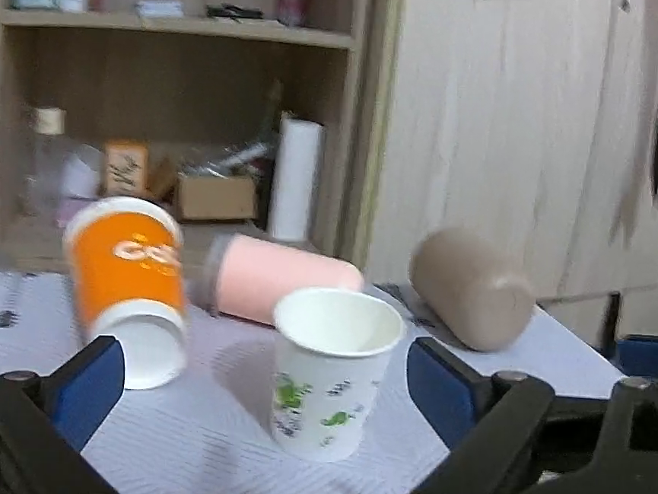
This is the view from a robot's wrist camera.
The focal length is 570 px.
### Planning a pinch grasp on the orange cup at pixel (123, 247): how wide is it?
About 3 in across.

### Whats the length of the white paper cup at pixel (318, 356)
4 in or so.

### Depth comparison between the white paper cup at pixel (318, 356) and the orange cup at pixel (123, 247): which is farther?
The orange cup, it's more distant.

